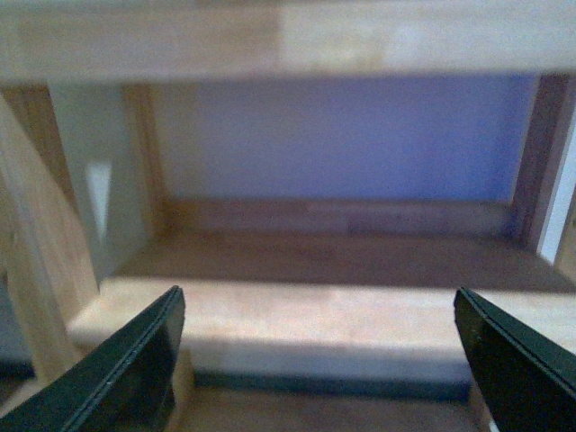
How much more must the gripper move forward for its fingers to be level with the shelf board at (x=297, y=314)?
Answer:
approximately 232 mm
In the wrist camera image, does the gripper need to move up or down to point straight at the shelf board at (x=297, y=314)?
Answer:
down
